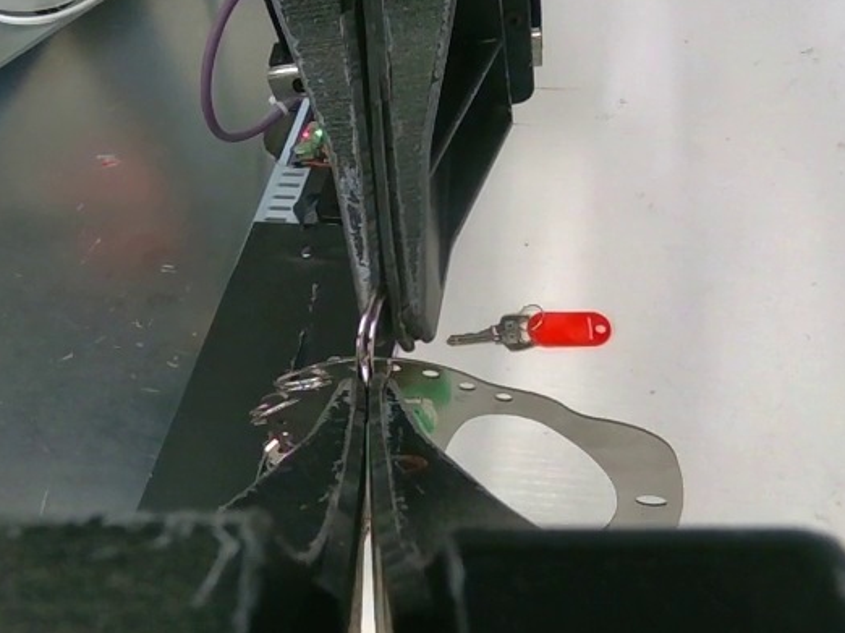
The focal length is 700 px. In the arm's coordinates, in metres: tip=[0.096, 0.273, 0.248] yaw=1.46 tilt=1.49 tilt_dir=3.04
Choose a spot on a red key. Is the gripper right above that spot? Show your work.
Red key: at (557, 329)
Spot straight below the gripper: (452, 619)
Gap right in the image: about 0.072 m
Gap up in the image: about 0.157 m
Image right, in the arm's axes = (cos(yaw), sin(yaw)) = (cos(1.46), sin(1.46)) = (0.111, 0.994)
Image up, in the arm's axes = (-sin(yaw), cos(yaw)) = (-0.994, 0.111)
Move = gap right * image right + gap up * image up = 0.072 * (0.111, 0.994) + 0.157 * (-0.994, 0.111) = (-0.148, 0.089) m
Goal = tip + move = (0.096, 0.273) + (-0.148, 0.089) = (-0.052, 0.362) m
Length of the move = sqrt((-0.148)^2 + 0.089^2) = 0.173 m
Lined up (within 0.02 m)? 0.173 >= 0.02, so no
